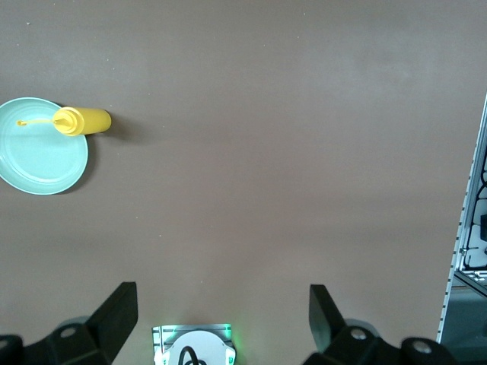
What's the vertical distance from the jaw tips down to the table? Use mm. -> 503 millimeters.
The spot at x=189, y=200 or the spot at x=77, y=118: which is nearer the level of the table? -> The spot at x=189, y=200.
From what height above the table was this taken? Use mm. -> 649 millimeters.
